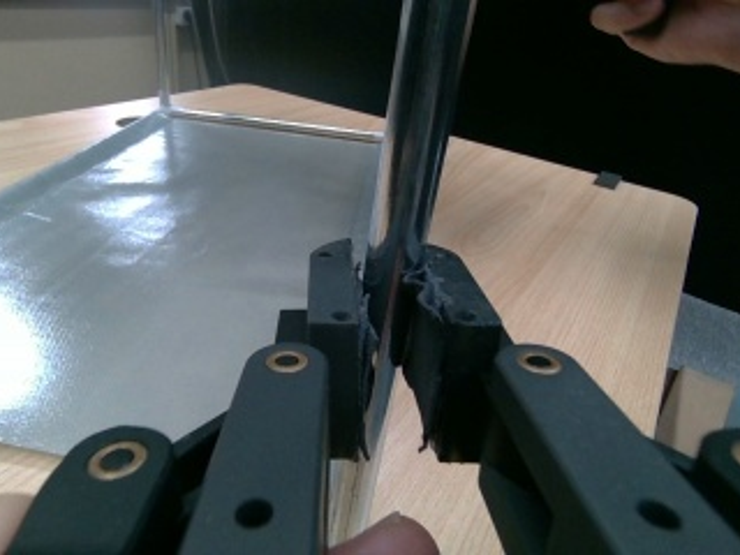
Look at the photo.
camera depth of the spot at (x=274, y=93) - 68.8 cm
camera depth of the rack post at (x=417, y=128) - 8.2 cm
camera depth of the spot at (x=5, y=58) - 135.0 cm
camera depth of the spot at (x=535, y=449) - 6.3 cm
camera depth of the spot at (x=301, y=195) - 40.3 cm
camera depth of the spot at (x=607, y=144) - 104.4 cm
